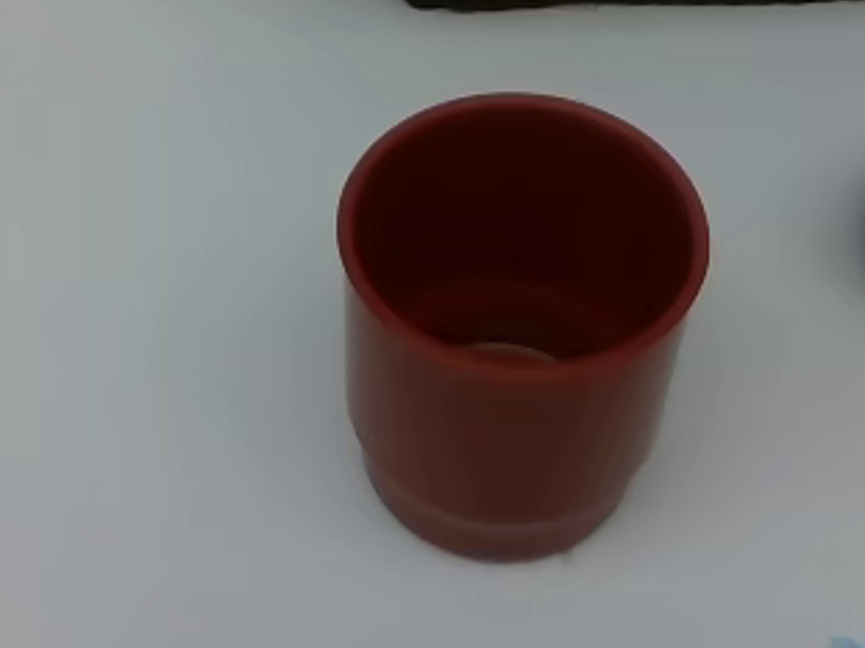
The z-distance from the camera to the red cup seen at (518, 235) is 44 cm.
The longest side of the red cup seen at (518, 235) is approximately 12 cm.
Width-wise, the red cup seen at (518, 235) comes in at 7 cm.
